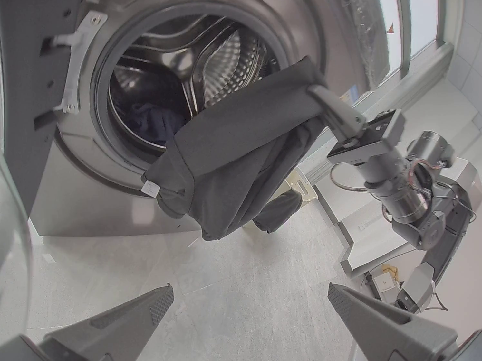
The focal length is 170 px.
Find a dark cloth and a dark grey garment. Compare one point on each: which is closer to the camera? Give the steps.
Dark cloth: pixel (156, 124), depth: about 34.1 cm
Dark grey garment: pixel (226, 161), depth: about 19.0 cm
Depths: 19.0 < 34.1
Closer: dark grey garment
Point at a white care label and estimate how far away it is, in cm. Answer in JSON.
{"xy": [151, 189], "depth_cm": 20.7}
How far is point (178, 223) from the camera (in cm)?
52.2
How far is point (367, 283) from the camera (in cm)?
192.3
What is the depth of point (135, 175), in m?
0.286
